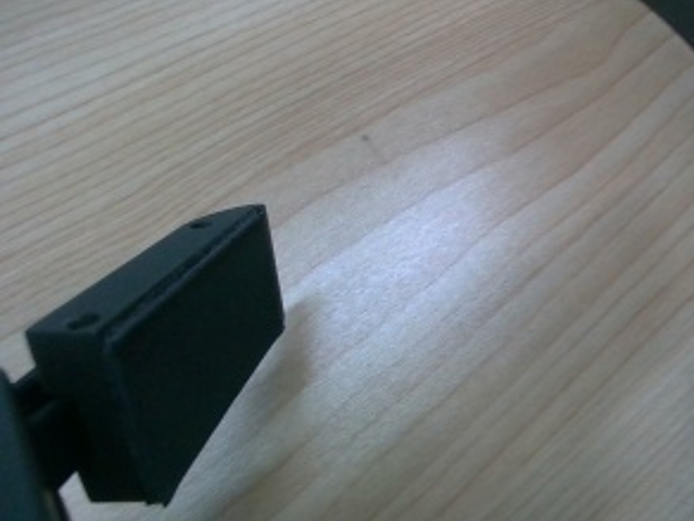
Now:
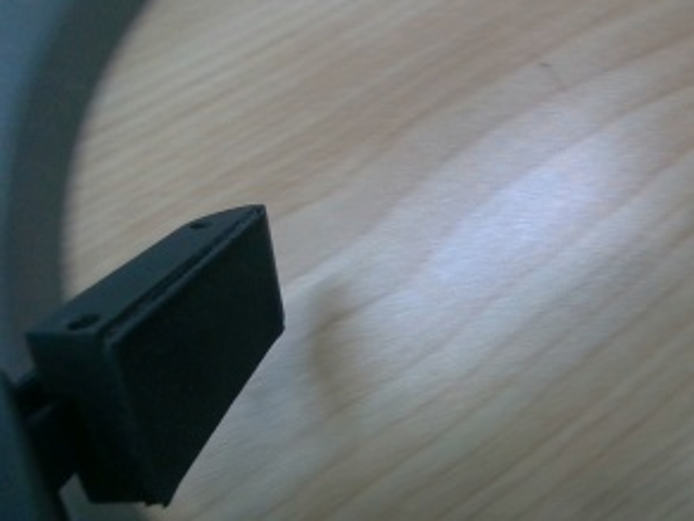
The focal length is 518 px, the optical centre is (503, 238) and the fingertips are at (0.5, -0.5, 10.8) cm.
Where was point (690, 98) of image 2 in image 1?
[507, 168]
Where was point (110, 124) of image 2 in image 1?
out of view
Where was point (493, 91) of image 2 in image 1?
[311, 165]
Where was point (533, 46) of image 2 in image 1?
[354, 119]
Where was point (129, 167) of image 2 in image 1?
out of view
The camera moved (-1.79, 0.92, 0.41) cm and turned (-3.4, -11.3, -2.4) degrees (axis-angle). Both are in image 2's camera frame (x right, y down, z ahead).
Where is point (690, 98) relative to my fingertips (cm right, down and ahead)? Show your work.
Same point in image 1: (507, 168)
Lens distortion: small
Corrected for the turn = (507, 168) rotated by (3.4, 11.3, 2.4) degrees = (615, 137)
Parallax in x = 615 - 690 = -75 px
Pixels from centre = 615 - 503 = 112 px
Depth = (focal length * move right - pixels from centre * move ahead) / parallax = (518 * (-1.79) - 112 * 0.41) / (-75) = (-927.22 - 45.92) / (-75) = -973.14 / (-75) = 13.0 cm
Right of the camera = (x - centre x) * depth / focal length = (690 - 503) * 13.0 / 518 = 4.7 cm
Down from the camera = (y - centre y) * depth / focal length = (98 - 238) * 13.0 / 518 = -3.5 cm
Offset = (right, down, depth) - fingertips = (4.7, -3.5, 13.0) - (0.5, -0.5, 10.8) = (4.2, -3.0, 2.2) cm
Between the fingers? no
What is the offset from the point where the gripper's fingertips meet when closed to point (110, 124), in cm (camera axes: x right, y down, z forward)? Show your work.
Same point in image 1: out of view, so can't triangulate
Depth: about 12.1 cm
Right of the camera = (x - centre x) * depth / focal length = (110 - 503) * 12.1 / 518 = -9.2 cm
Down from the camera = (y - centre y) * depth / focal length = (124 - 238) * 12.1 / 518 = -2.7 cm
Offset = (right, down, depth) - fingertips = (-9.2, -2.7, 12.1) - (0.5, -0.5, 10.8) = (-9.7, -2.2, 1.3) cm
Between the fingers? no
